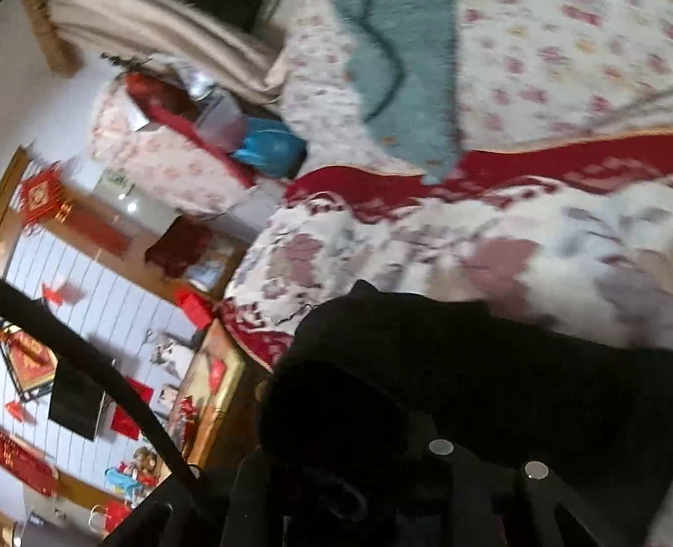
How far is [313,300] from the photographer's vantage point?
25.58 inches

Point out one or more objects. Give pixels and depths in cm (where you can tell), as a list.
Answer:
- pants [478, 380]
- teal blanket [402, 51]: 44.3 cm

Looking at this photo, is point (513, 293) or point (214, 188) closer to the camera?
point (513, 293)

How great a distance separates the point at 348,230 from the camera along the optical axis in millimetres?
682

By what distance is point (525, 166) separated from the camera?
0.36m

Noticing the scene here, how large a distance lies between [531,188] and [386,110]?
358 mm

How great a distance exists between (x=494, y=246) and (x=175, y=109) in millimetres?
1358

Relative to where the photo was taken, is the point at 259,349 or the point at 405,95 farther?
the point at 259,349

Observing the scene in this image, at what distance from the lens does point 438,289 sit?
33.3 centimetres

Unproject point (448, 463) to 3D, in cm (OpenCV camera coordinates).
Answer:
(3.0, 5.0, 6.8)

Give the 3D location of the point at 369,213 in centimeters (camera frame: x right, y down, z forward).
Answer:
(7.2, -13.3, 67.7)

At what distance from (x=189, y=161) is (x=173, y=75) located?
1.667 ft

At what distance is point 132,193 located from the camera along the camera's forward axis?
1.75 metres

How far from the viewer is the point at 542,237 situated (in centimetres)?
25.6

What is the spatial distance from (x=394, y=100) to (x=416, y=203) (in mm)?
213

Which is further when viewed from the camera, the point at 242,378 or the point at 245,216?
the point at 245,216

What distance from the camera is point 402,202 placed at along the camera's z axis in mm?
588

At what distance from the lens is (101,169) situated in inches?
62.97
